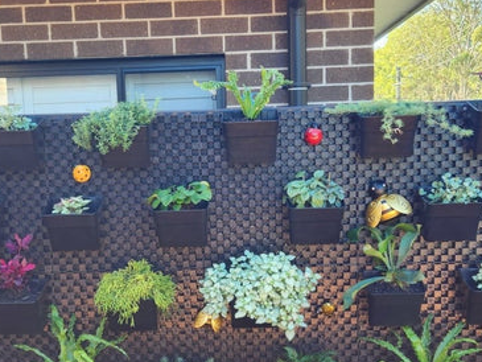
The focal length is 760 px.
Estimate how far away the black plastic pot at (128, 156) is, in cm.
308.4
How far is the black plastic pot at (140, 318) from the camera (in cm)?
307.4
